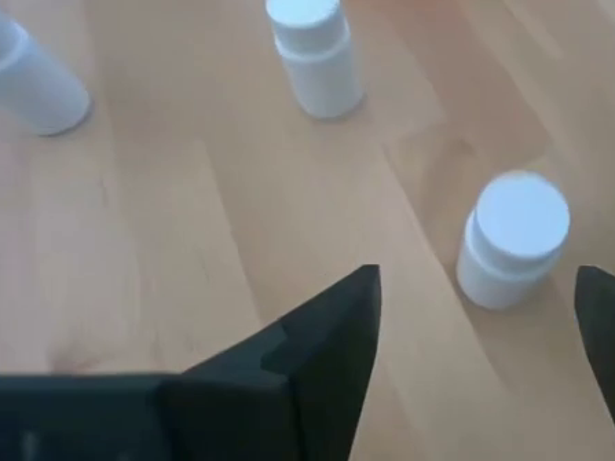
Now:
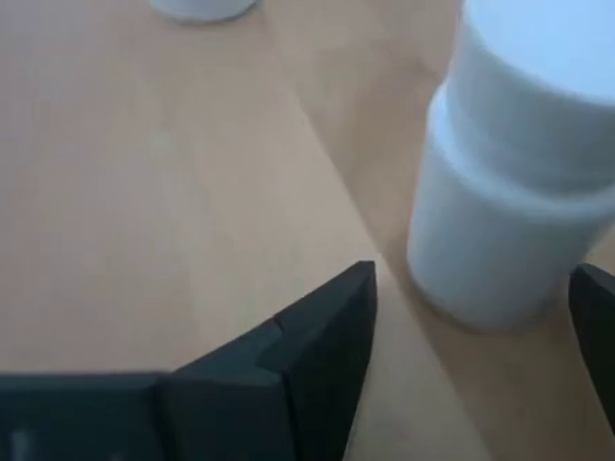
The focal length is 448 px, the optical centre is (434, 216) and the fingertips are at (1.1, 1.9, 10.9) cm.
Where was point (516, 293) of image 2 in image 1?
[506, 300]
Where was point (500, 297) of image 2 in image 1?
[499, 300]
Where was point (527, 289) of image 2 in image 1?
[511, 299]
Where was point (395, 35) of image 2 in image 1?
[450, 119]
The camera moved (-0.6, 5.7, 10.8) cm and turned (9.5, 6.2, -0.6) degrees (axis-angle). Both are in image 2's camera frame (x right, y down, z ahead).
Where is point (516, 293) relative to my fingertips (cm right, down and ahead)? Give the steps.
Match in image 1: (506, 300)
Lens distortion: small
Without the rotation = (506, 300) rotated by (-9.5, -6.2, 0.6) degrees = (458, 379)
Disparity in y = 379 - 293 = 86 px
Pixels from centre = 379 - 216 = 163 px
Depth = (focal length · move down - pixels from centre · move ahead) / disparity = (448 · 5.7 - 163 · 10.8) / 86 = (2553.6 - 1760.4) / 86 = 793.2 / 86 = 9.2 cm
Right of the camera = (x - centre x) · depth / focal length = (516 - 434) · 9.2 / 448 = 1.7 cm
Down from the camera = (y - centre y) · depth / focal length = (293 - 216) · 9.2 / 448 = 1.6 cm
From the fingertips = (right, down, depth) - fingertips = (1.7, 1.6, 9.2) - (1.1, 1.9, 10.9) = (0.6, -0.3, -1.7) cm
Between the fingers? yes
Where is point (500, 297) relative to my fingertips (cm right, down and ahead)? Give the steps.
Match in image 1: (499, 300)
Lens distortion: small
Without the rotation = (499, 300) rotated by (-9.5, -6.2, 0.6) degrees = (451, 379)
Disparity in y = 379 - 297 = 82 px
Pixels from centre = 379 - 216 = 163 px
Depth = (focal length · move down - pixels from centre · move ahead) / disparity = (448 · 5.7 - 163 · 10.8) / 82 = (2553.6 - 1760.4) / 82 = 793.2 / 82 = 9.7 cm
Right of the camera = (x - centre x) · depth / focal length = (500 - 434) · 9.7 / 448 = 1.4 cm
Down from the camera = (y - centre y) · depth / focal length = (297 - 216) · 9.7 / 448 = 1.8 cm
From the fingertips = (right, down, depth) - fingertips = (1.4, 1.8, 9.7) - (1.1, 1.9, 10.9) = (0.3, -0.1, -1.2) cm
Between the fingers? yes
